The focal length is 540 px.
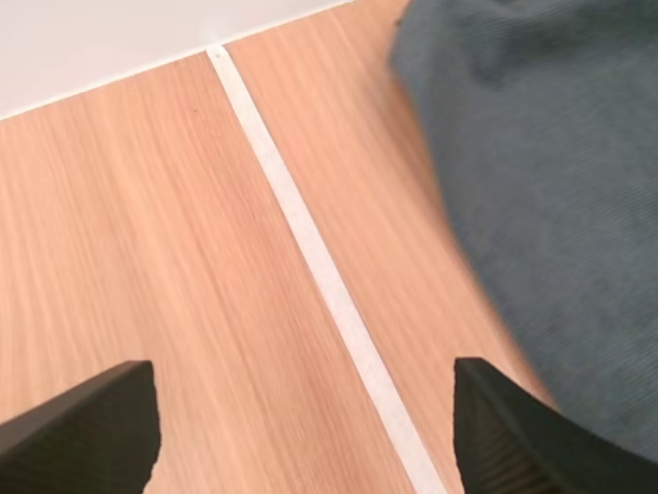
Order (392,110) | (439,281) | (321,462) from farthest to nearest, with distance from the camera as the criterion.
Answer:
(392,110) → (439,281) → (321,462)

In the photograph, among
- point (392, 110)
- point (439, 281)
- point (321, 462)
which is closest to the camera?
point (321, 462)

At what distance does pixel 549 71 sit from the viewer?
308mm

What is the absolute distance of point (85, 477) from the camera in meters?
0.088

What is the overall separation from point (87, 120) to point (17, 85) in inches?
1.40

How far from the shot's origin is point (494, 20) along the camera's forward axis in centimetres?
32.0

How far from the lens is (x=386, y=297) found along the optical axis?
0.262 metres

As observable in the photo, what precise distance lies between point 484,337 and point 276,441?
10.7 cm

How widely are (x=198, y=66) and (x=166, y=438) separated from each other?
0.659 ft

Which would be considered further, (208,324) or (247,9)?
(247,9)

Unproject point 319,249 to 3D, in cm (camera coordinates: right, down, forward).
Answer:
(-0.4, 0.1, 27.3)

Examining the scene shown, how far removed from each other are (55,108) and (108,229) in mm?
83

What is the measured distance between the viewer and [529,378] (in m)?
0.247

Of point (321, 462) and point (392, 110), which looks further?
point (392, 110)

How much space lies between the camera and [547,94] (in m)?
0.302

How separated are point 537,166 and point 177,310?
0.199 metres

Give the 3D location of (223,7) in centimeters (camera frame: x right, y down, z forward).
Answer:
(-5.7, -13.1, 29.8)

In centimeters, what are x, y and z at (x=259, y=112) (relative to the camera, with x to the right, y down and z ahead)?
(-3.8, -7.4, 30.2)

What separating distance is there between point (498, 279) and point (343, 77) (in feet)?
0.471

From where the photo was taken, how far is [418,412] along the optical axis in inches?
9.57

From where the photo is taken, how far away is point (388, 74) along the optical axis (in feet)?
1.014

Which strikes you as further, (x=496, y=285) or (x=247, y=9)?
(x=247, y=9)

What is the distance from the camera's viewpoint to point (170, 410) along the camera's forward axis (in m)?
0.247
